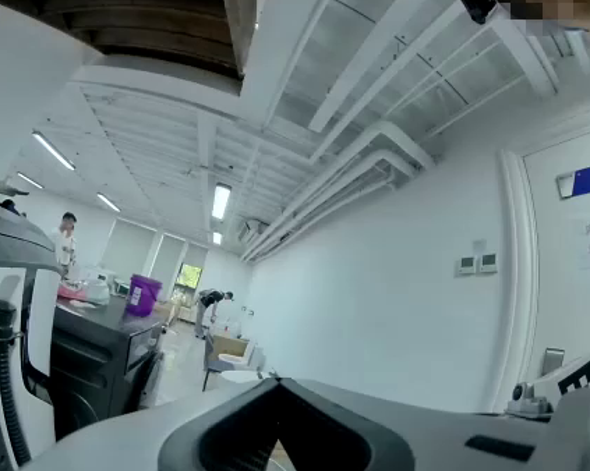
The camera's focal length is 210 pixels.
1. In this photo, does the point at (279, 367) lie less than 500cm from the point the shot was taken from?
Yes
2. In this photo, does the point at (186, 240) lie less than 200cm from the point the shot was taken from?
No
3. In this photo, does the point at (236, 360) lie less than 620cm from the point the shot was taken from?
Yes
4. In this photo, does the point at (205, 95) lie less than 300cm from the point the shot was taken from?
Yes
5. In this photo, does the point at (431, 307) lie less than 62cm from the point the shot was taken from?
No
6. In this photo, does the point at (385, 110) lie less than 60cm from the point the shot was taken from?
No
